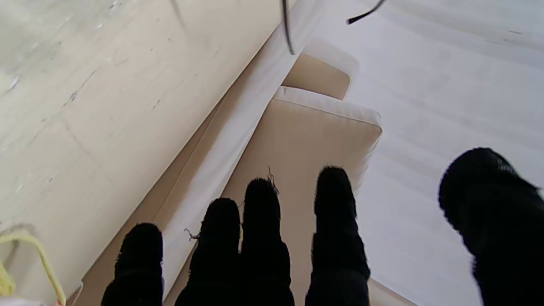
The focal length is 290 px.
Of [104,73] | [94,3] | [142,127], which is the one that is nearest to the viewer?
[94,3]

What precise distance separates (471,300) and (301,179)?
339mm

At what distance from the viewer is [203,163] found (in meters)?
0.49

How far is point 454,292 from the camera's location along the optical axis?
18.84 inches

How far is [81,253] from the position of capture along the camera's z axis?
35.9 centimetres

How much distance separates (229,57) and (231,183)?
8.14 inches

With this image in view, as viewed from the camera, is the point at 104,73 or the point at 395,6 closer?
the point at 104,73

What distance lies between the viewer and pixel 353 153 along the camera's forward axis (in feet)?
1.72

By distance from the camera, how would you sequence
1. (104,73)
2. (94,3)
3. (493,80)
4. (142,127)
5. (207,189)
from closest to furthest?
1. (94,3)
2. (104,73)
3. (142,127)
4. (207,189)
5. (493,80)

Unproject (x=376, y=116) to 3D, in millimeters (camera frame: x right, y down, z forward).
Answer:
(202, -71, 554)

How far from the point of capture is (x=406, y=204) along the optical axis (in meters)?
0.52

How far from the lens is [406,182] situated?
0.54 m

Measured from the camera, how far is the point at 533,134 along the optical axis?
1.806 ft

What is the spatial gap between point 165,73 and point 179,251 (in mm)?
282

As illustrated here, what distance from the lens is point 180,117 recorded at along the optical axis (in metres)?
0.40

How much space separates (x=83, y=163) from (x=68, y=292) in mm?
246

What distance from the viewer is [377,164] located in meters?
0.55

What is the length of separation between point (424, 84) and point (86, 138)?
1.997ft

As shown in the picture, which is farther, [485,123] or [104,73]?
[485,123]

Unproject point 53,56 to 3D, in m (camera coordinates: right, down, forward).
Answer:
(-0.127, -0.056, 0.167)

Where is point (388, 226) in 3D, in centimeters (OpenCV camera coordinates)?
(20.5, 12.8, 51.0)

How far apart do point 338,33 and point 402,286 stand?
0.51 meters

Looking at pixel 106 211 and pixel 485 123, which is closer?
pixel 106 211
